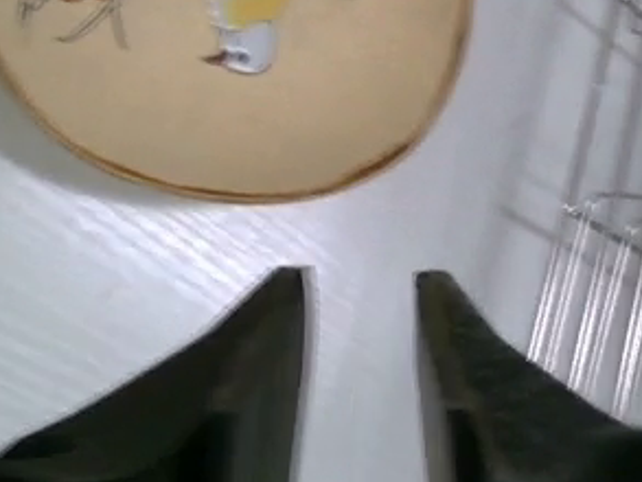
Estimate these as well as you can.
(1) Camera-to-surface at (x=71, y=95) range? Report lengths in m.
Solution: 0.254 m
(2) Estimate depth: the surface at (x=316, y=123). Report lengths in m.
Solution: 0.305 m
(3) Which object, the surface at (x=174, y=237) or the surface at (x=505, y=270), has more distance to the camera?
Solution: The surface at (x=505, y=270)
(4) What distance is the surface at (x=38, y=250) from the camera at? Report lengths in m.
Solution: 0.263 m
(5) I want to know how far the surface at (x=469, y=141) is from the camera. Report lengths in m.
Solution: 0.362 m
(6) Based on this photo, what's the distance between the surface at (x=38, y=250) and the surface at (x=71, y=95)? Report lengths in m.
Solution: 0.048 m
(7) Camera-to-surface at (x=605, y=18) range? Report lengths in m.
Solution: 0.414 m
